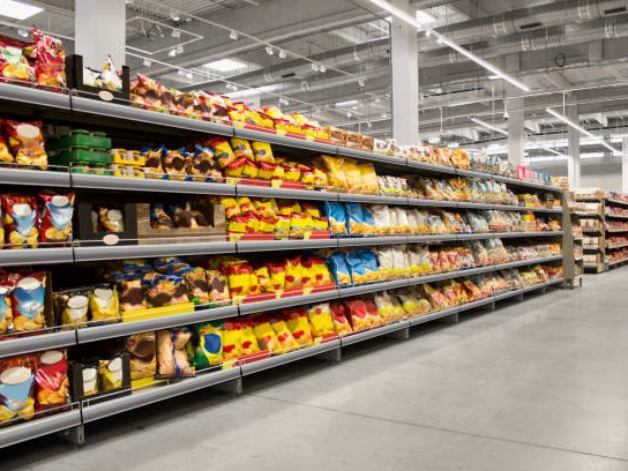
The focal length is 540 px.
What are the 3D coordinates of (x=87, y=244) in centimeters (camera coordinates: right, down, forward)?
(-115, 4, 273)

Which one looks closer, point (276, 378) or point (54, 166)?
point (54, 166)

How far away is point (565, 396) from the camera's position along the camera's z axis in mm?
3425

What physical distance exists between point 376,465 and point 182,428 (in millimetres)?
1095

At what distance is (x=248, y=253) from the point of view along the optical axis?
4.23 metres

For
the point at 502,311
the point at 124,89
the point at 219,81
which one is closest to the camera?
the point at 124,89

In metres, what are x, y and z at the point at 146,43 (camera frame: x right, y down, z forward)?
(-3.55, -4.06, 11.36)

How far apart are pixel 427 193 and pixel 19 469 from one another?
442cm

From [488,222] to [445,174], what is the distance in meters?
1.09

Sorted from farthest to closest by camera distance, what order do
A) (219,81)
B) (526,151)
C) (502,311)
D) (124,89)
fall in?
(526,151)
(219,81)
(502,311)
(124,89)

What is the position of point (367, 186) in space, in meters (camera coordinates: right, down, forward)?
(0.48, -0.44, 4.77)

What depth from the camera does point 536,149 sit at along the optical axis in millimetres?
25961

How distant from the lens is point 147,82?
3.08 meters

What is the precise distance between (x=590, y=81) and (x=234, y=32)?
38.0 ft

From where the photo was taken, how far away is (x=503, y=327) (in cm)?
585

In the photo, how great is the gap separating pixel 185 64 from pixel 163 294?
10082 millimetres

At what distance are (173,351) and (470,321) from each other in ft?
13.5

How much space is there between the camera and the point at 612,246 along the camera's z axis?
1343 centimetres

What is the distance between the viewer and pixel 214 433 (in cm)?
283

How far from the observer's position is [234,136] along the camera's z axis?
11.5 feet

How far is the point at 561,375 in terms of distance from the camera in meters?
3.90

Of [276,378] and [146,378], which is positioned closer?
[146,378]
